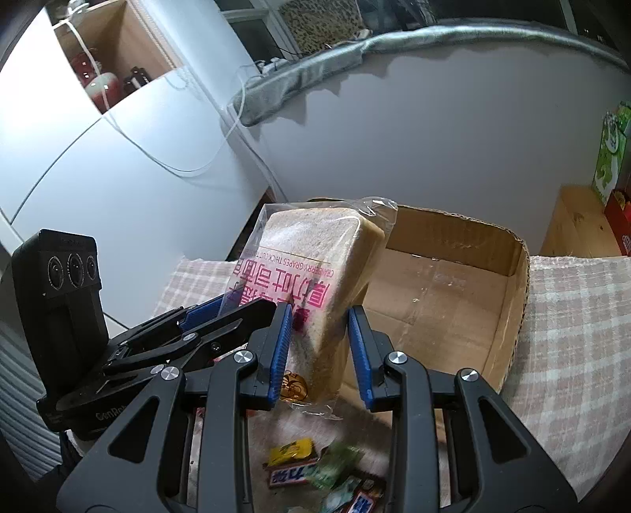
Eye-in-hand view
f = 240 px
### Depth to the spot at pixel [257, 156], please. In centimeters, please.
roughly 73.1 centimeters

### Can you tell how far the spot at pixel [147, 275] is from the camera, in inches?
roughly 17.7 inches

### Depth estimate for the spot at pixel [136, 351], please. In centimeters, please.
roughly 12.2 centimeters

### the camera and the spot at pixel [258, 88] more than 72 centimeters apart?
no

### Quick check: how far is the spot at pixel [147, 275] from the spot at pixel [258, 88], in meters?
roughly 0.544 meters

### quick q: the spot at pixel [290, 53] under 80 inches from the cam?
yes

